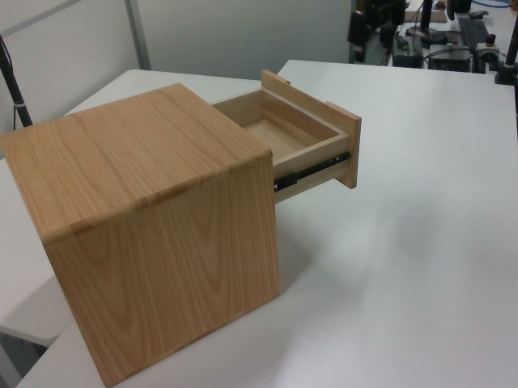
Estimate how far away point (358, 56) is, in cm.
100.2
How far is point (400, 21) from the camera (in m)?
1.027
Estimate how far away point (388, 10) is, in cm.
97.7
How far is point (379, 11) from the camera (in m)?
0.964
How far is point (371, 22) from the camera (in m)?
0.967
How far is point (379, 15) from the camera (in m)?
0.963
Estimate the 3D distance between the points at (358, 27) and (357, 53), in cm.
6.3
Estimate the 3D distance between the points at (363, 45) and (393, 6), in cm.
10.0
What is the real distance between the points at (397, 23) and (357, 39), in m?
0.134
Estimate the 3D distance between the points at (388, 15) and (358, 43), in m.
0.089
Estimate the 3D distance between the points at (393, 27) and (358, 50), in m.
0.100
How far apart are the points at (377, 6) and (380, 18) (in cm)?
2.3
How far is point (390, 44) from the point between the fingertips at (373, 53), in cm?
4.6
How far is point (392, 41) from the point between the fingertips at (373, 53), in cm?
4.9
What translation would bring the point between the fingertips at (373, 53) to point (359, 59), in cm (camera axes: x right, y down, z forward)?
-3.6, 2.2, -3.6
